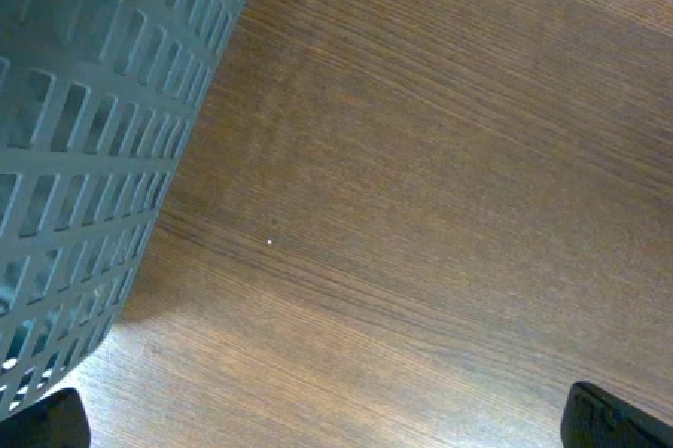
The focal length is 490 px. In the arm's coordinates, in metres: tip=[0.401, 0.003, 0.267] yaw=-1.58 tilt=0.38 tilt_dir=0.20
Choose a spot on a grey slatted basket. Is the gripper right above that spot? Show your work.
Grey slatted basket: at (32, 82)
Going straight down, the gripper lands at: (358, 258)
Offset right in the image ≈ -0.100 m
Offset up in the image ≈ 0.079 m
Image right, in the arm's axes = (cos(yaw), sin(yaw)) = (cos(-1.58), sin(-1.58)) = (-0.009, -1.000)
Image up, in the arm's axes = (-sin(yaw), cos(yaw)) = (1.000, -0.009)
Move = offset right × image right + offset up × image up = -0.100 × (-0.009, -1.000) + 0.079 × (1.000, -0.009) = (0.080, 0.099) m
Target = tip + move = (0.401, 0.003) + (0.080, 0.099) = (0.481, 0.102) m
Length of the move = √(0.080² + 0.099²) = 0.127 m
Lined up (within 0.02 m)? 0.127 ≥ 0.02, so no
